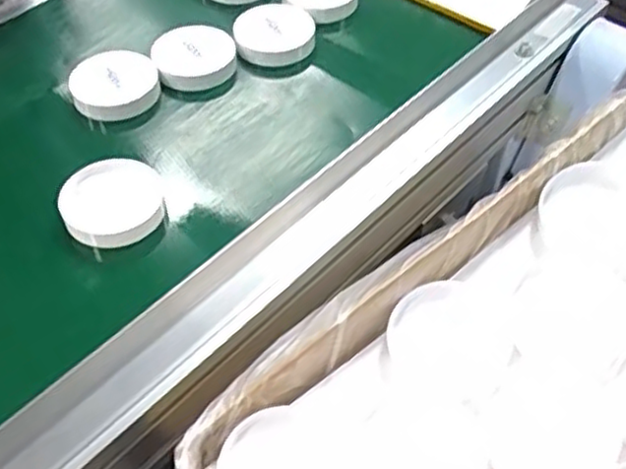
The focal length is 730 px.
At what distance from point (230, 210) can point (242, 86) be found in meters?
0.159

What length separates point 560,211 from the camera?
1.696ft

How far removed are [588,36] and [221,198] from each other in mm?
410

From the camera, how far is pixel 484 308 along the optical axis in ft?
1.588

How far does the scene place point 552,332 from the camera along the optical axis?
0.472 m

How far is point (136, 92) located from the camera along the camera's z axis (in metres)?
0.645

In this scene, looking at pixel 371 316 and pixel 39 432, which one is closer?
pixel 39 432

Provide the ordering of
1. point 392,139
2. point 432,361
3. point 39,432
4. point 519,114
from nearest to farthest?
1. point 39,432
2. point 432,361
3. point 392,139
4. point 519,114

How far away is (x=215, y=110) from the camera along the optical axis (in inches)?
25.82

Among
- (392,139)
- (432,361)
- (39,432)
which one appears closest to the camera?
(39,432)

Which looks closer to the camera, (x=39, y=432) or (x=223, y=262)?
(x=39, y=432)

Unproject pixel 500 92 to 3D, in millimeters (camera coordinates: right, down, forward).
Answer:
(171, -130, 667)

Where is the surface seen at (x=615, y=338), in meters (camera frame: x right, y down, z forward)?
(0.193, 0.066, 0.467)

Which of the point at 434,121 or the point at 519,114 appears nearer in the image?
the point at 434,121

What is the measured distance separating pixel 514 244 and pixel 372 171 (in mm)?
134

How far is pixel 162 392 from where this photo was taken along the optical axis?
1.504 ft

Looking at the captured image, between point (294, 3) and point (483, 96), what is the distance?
0.723 feet

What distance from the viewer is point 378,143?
0.597 meters

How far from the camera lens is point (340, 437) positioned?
0.446 m

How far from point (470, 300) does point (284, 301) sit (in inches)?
5.13

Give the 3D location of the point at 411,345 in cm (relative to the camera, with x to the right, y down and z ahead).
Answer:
(6.5, 7.3, 48.2)

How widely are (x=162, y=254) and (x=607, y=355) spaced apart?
0.321m

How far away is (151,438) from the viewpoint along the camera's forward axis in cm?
47.4
